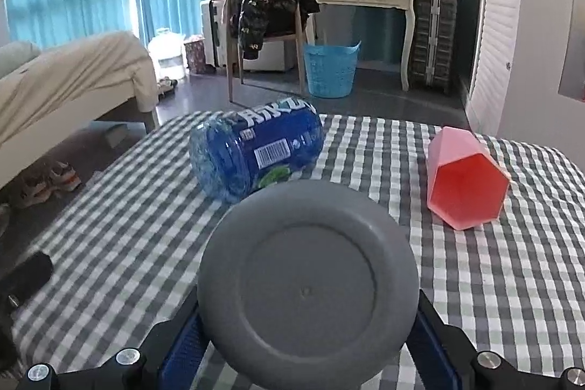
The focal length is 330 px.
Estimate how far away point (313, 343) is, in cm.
8.4
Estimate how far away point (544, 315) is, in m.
0.177
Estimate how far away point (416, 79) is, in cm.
211.5
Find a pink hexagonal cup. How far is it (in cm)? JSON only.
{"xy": [469, 187], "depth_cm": 23.3}
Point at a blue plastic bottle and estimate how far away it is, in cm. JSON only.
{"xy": [248, 151], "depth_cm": 25.4}
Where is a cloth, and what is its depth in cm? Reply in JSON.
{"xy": [547, 286], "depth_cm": 19.7}
